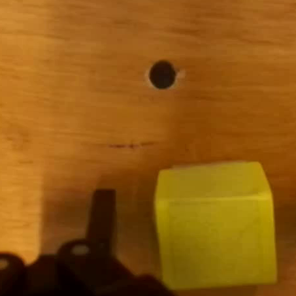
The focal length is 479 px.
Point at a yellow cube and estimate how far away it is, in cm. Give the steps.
Position in the image: (217, 234)
Edges: (211, 163), (218, 286)
Size in pixels = √((218 - 211)² + (286 - 163)²) = 123 px
Real size ≈ 4.2 cm
Distance = focal length × real size / size in pixels = 479 × 4.2 / 123 = 16.4 cm
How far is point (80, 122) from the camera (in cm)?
17.3
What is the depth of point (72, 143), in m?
0.17
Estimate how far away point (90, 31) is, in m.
0.17
